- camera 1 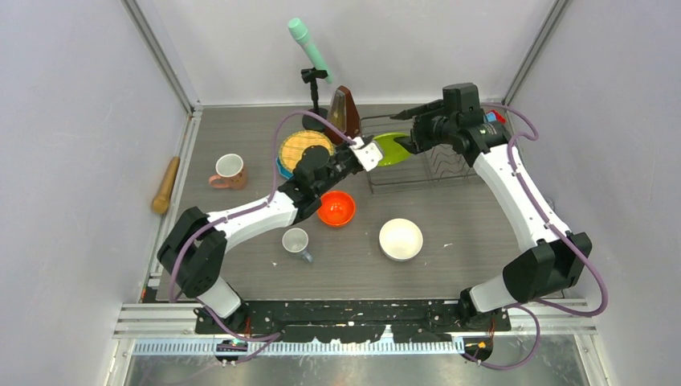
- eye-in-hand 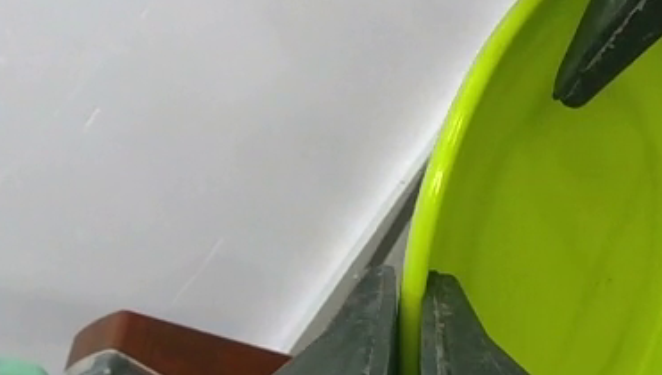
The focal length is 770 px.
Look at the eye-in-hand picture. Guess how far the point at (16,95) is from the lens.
Estimated at 494 millimeters.
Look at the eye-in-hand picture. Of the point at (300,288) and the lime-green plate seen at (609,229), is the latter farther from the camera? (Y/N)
N
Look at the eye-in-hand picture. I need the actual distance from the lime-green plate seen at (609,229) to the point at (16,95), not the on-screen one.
Best guess: 403 millimeters.
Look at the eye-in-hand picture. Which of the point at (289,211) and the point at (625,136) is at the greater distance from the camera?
The point at (289,211) is the farther one.
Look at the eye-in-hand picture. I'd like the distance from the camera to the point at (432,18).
Approximately 645 millimeters.
